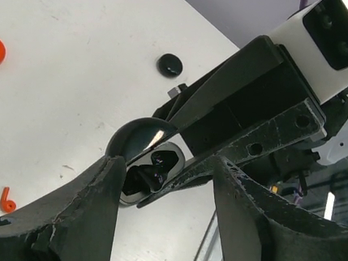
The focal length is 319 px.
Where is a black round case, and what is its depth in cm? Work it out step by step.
Location: (170, 66)
Edge pixels: (160, 56), (179, 75)
Size in the image = √((179 - 160)² + (75 - 56)²) = 27 px
True size ≈ 4.9 cm
Depth = focal length × true size / size in the image = 319 × 4.9 / 27 = 57.9 cm
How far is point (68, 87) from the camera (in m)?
0.50
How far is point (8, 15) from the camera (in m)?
0.50
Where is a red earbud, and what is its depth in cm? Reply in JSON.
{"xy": [7, 202], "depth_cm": 38.5}
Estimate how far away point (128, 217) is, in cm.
45.7
